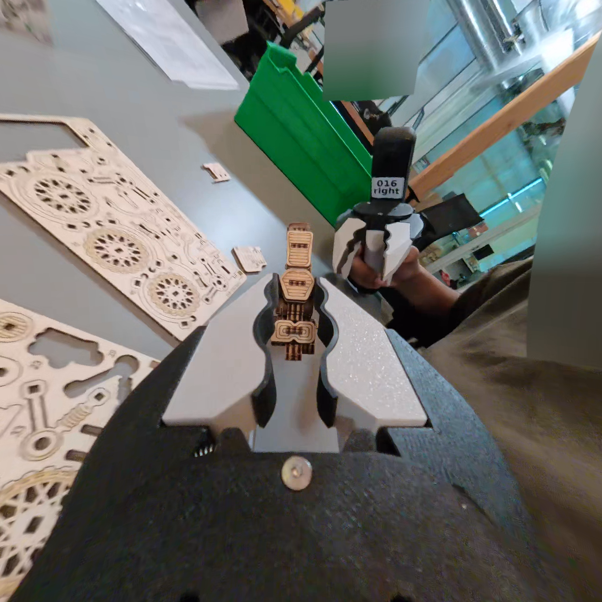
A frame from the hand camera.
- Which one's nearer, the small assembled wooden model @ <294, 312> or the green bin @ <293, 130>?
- The small assembled wooden model
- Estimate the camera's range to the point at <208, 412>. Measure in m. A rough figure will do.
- Approximately 0.07m
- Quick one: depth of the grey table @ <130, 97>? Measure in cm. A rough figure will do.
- Approximately 24cm
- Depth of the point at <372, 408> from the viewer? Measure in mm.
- Approximately 66mm
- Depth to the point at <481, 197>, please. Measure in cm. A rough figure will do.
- Approximately 490cm
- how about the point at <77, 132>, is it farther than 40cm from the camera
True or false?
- False
